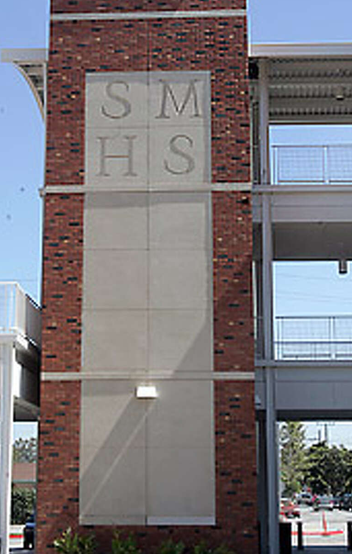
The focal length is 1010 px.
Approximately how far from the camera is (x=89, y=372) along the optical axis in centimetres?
1907

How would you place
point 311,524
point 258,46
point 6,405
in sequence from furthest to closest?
point 311,524
point 258,46
point 6,405

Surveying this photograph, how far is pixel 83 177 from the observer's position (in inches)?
782

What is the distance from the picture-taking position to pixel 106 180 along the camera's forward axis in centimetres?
1986

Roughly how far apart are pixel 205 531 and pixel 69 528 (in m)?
2.45

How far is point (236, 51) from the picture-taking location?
2021 centimetres

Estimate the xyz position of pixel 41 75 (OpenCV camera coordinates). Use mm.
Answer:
(-2950, -4408, 21911)

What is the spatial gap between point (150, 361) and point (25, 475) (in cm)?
4105

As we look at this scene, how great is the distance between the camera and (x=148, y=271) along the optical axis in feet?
63.8

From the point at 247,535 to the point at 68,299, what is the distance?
5.45m

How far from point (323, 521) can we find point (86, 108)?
3109 cm

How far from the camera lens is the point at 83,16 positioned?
20.4 m

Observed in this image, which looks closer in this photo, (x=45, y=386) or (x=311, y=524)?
(x=45, y=386)

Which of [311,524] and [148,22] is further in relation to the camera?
[311,524]

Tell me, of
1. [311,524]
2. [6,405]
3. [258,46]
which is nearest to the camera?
[6,405]

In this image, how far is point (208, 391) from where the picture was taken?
746 inches

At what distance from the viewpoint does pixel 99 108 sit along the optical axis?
20.1 m

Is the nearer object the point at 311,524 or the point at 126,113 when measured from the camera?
the point at 126,113

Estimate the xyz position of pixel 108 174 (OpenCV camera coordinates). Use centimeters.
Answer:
(-133, -202, 1988)

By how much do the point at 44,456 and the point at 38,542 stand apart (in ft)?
4.97

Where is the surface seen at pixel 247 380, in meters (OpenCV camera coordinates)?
(1.32, 1.93, 18.98)

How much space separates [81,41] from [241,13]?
3.31 metres

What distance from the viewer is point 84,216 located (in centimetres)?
1972
